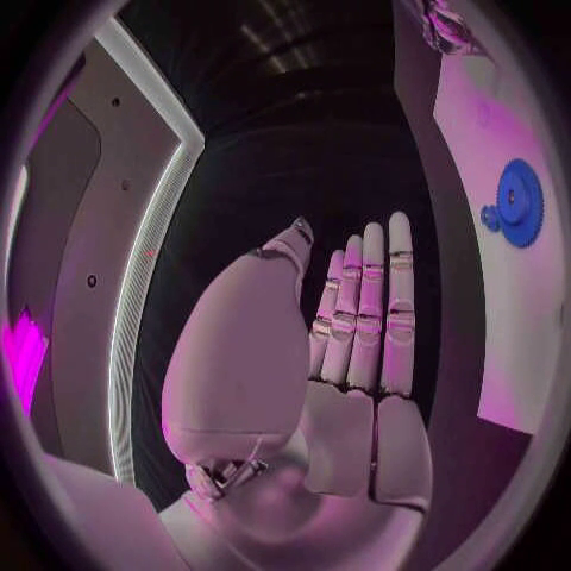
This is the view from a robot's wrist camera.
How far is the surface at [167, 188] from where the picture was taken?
109.9 centimeters
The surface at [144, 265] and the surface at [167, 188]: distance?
58.5 centimeters
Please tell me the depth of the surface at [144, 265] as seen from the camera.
97.8 centimeters
